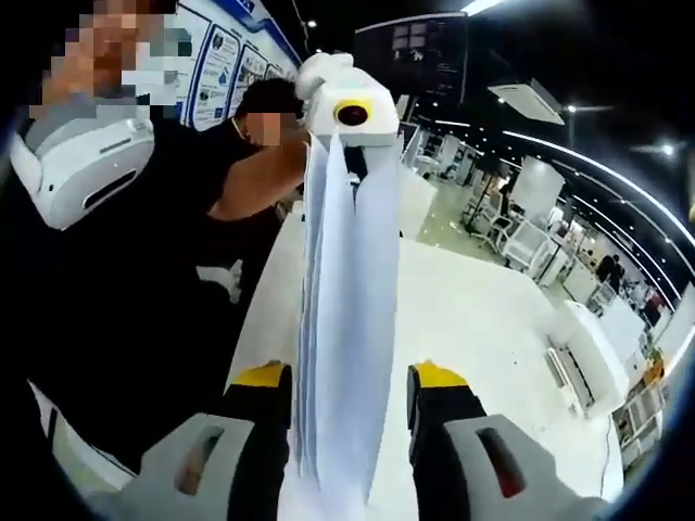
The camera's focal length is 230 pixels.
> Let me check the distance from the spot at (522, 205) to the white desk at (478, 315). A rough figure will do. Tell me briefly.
About 5971mm apart.
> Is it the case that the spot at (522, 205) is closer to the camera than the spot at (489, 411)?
No
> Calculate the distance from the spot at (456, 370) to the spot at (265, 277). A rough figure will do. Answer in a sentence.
It comes to 416mm.
